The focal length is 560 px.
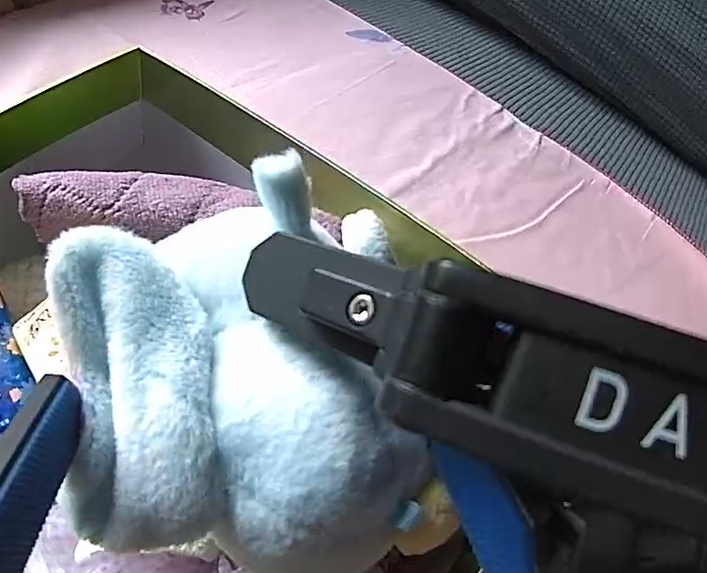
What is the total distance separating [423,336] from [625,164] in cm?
49.9

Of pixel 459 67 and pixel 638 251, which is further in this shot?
pixel 459 67

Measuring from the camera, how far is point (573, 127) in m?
0.491

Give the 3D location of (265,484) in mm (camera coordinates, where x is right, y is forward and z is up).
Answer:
(-15, 96, -36)

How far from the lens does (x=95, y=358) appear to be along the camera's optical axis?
9.9 cm

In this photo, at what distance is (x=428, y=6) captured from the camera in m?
0.587

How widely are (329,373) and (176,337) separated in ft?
0.098

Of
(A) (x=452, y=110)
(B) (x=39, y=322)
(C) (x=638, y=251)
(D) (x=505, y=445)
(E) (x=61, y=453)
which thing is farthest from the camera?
(A) (x=452, y=110)

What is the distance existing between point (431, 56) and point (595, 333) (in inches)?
19.68

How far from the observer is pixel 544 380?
59 mm

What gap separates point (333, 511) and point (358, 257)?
0.047m

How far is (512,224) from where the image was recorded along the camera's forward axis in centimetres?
37.1

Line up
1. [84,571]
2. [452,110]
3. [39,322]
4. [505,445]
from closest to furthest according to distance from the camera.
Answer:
[505,445]
[84,571]
[39,322]
[452,110]

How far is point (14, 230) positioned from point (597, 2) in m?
0.562

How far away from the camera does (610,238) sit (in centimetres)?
39.4

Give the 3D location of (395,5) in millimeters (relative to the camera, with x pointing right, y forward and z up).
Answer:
(55, 562, 307)

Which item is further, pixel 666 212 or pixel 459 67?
pixel 459 67

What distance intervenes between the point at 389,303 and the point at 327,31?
17.95 inches

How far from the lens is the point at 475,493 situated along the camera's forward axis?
0.083m

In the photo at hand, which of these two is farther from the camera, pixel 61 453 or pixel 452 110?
pixel 452 110

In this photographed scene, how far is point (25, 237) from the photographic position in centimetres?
26.8

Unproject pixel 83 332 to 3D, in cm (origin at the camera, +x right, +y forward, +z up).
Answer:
(-5.2, 9.9, -1.0)

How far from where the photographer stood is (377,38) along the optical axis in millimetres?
496
